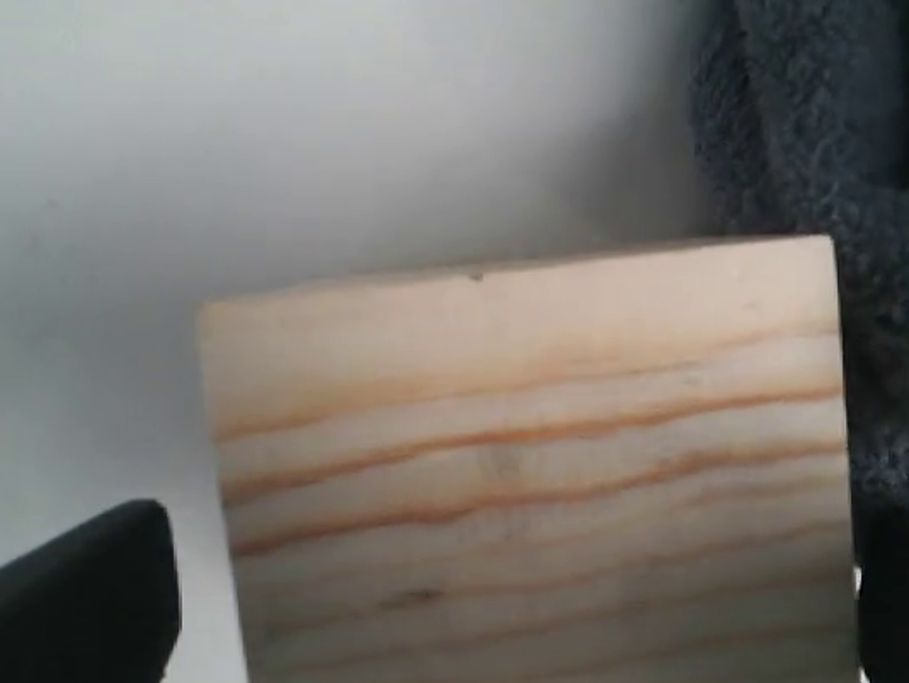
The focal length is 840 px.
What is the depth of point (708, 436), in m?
0.104
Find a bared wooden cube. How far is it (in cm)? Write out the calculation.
Pixel: (526, 513)
Endpoints: (234, 573), (850, 524)
Span in pixels = √((850 − 234)² + (573 − 524)²) = 618 px
Physical span ≈ 7.7 cm
Distance from the camera = focal length × physical span ÷ span in pixels = 840 × 7.7 ÷ 618 = 10.5 cm
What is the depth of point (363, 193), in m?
0.177
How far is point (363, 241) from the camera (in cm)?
17.9
